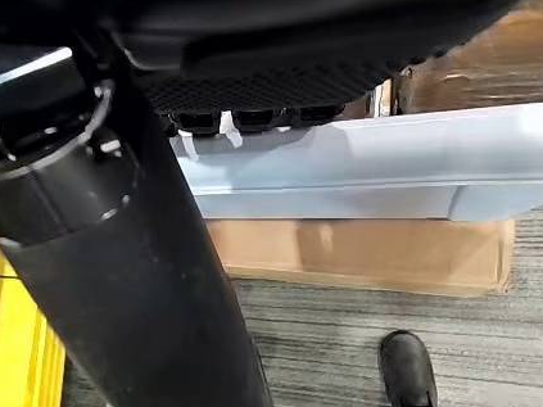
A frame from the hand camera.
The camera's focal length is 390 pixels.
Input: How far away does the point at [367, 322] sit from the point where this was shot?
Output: 24.4 in
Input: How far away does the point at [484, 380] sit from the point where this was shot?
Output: 22.7 in
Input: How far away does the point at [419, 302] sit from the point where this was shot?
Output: 24.1 in
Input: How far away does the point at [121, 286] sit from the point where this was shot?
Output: 2.3 in
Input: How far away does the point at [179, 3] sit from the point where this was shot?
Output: 1.9 in
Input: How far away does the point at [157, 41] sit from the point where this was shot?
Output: 2.1 in
